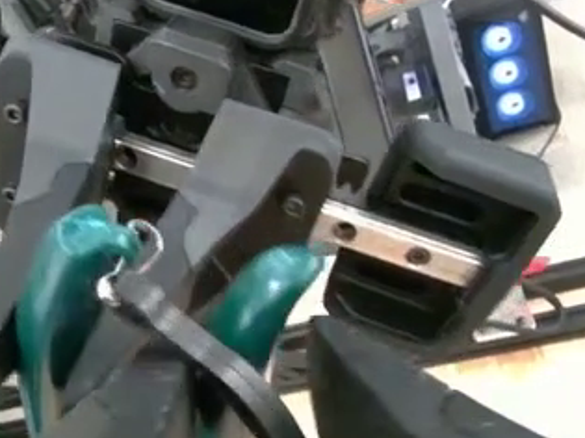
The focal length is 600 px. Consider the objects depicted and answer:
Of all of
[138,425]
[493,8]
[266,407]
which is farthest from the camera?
[493,8]

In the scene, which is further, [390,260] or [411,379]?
[390,260]

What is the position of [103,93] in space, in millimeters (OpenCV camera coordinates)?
(-41, -27, 126)

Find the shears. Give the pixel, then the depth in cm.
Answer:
[71,286], 9.8 cm

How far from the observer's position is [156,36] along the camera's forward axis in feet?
0.45

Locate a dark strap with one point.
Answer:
(238, 407)

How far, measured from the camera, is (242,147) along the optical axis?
12.7 centimetres

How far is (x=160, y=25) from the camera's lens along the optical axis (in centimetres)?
14.2

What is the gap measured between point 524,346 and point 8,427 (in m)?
0.58

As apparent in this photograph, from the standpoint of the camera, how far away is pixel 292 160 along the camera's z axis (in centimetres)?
12.5

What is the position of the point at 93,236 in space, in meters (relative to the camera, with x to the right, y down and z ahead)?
(-0.033, 0.003, 0.098)

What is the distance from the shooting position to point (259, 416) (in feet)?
0.29

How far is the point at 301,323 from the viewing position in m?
0.63

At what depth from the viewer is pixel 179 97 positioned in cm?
13.8

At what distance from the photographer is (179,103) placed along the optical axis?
0.14 metres

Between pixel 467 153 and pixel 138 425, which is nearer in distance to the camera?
pixel 138 425

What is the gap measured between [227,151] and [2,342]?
0.06m

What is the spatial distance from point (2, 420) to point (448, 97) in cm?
127.8
